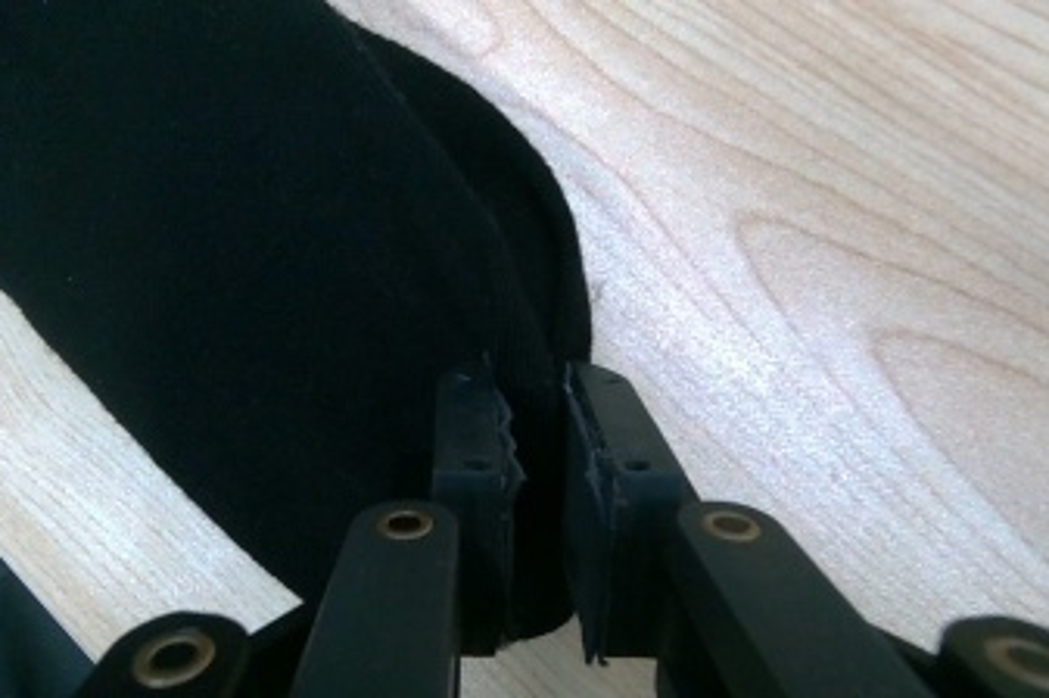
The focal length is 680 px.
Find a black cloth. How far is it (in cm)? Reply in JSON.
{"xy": [259, 213], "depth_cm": 11.7}
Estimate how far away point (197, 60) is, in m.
0.121
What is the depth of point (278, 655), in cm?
6.0
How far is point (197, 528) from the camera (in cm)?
12.1
